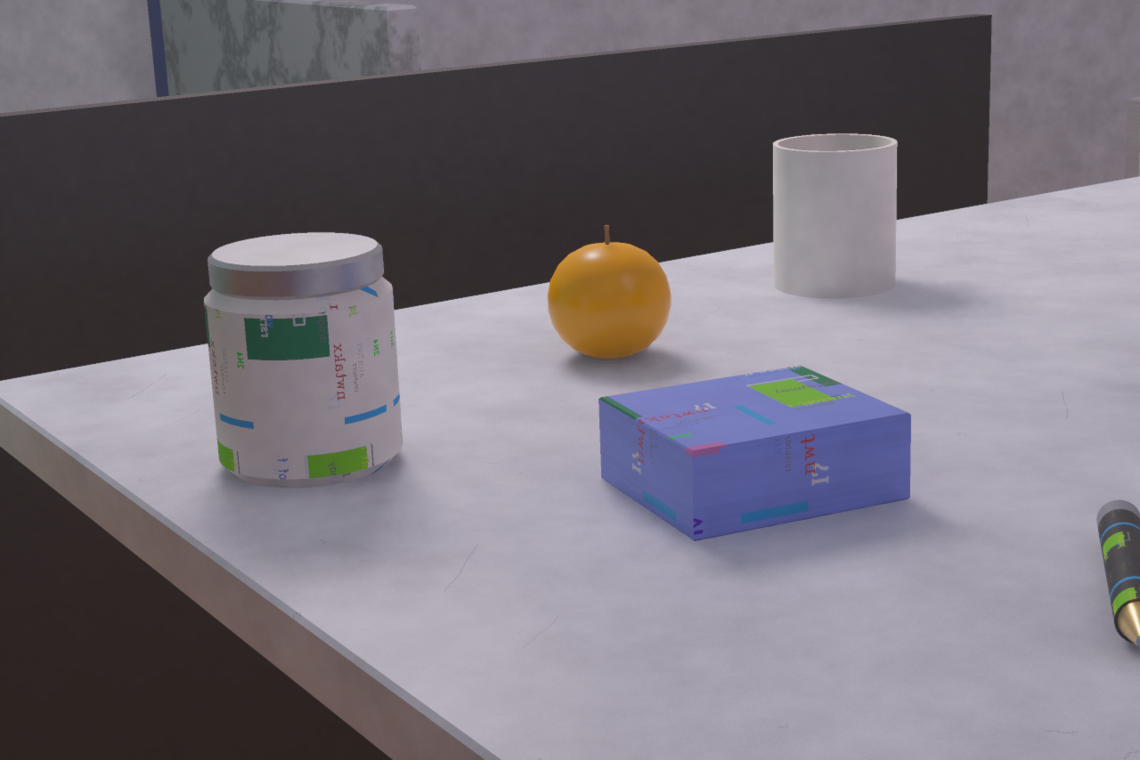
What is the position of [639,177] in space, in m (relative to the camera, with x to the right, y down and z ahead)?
(0.056, -0.164, 1.452)

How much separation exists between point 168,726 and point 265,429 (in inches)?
24.18

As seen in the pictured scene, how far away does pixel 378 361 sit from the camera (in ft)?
2.580

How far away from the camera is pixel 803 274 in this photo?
3.595ft

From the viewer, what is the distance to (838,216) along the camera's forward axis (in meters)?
1.078

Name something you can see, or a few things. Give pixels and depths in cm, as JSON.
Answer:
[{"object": "jar", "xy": [303, 359], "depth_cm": 76.5}, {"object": "mug", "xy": [834, 215], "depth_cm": 107.9}]

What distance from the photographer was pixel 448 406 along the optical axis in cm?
90.0

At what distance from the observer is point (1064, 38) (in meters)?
4.317

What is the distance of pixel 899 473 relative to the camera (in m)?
0.736

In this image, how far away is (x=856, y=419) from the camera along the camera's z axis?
72.5cm

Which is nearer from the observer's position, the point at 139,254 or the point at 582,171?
the point at 139,254

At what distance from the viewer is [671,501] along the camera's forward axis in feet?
2.353

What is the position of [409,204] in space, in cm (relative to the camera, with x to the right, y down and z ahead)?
(-12.0, -13.1, 134.0)

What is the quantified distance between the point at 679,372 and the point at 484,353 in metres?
0.118

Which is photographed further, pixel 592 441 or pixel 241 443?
pixel 592 441

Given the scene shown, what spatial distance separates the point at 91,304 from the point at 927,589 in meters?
0.741

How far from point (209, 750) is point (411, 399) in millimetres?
538

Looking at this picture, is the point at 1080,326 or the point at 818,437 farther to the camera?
the point at 1080,326
